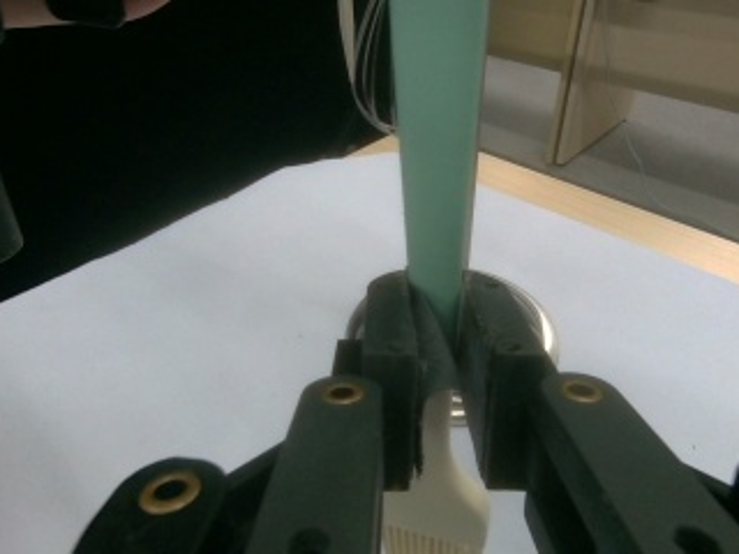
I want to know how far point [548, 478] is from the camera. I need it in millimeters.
71
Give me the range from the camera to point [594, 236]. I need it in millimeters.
429
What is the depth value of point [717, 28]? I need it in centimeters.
121.0
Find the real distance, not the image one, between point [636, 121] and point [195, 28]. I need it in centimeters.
195.0
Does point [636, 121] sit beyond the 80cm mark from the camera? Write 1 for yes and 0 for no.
1
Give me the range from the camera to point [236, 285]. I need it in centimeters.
40.2
